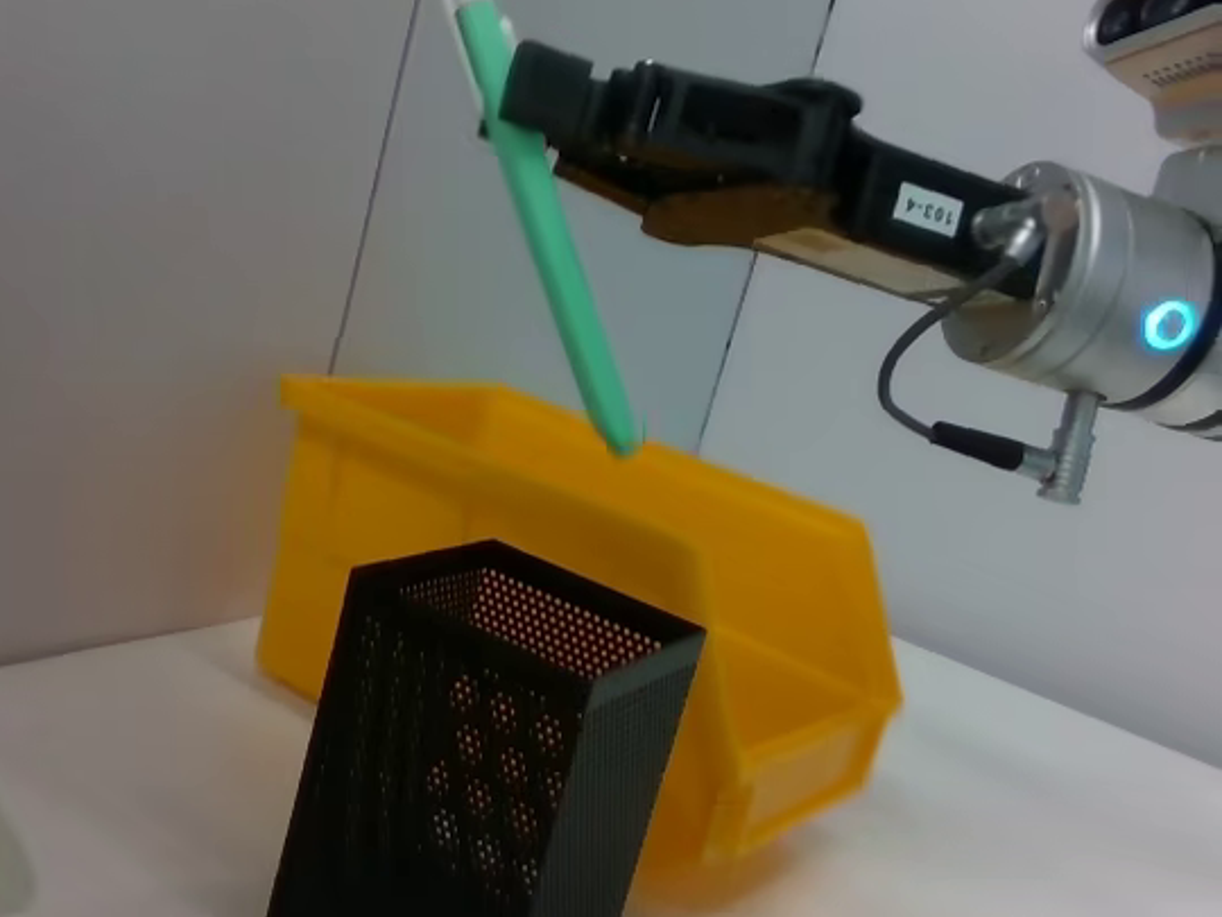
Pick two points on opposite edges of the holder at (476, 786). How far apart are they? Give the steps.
Real size ≈ 9.5 cm
Edge pixels: (310, 739), (648, 826)
Apparent size = √((648 − 310)² + (826 − 739)²) = 349 px
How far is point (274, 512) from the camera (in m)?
0.589
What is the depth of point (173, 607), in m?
0.557
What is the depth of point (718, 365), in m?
0.910
